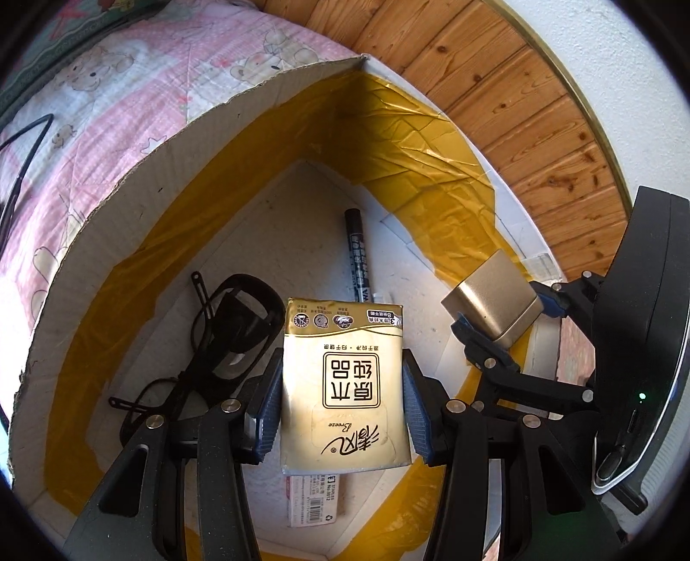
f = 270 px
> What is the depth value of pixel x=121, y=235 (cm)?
6.6 cm
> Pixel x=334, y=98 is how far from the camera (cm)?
14.0 cm
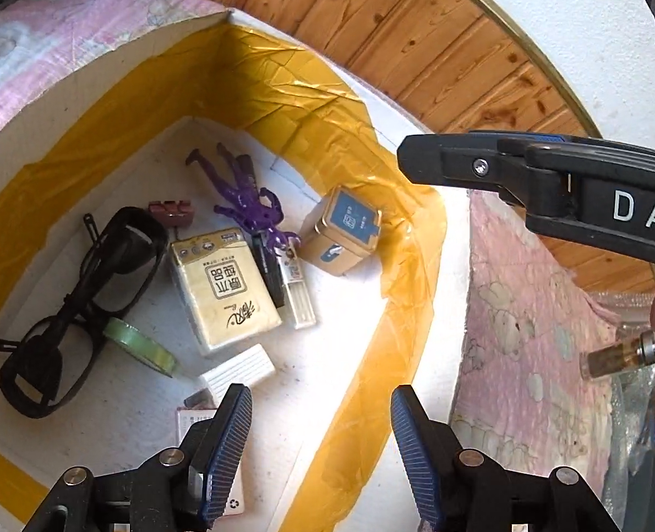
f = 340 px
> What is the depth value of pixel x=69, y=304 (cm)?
15.0 cm
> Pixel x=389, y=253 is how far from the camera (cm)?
29.2 cm
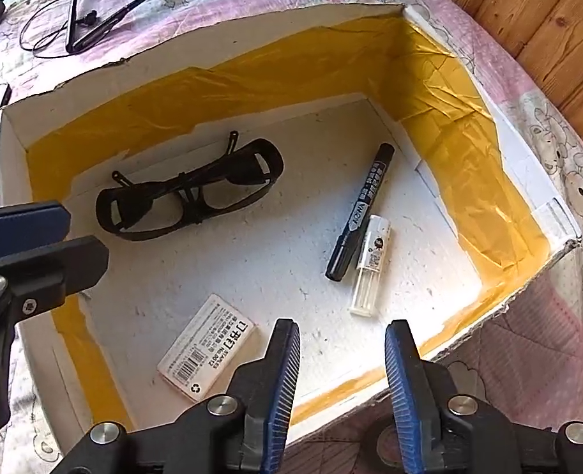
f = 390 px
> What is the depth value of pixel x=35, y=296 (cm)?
9.3 cm
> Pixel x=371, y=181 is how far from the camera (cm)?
31.4 cm
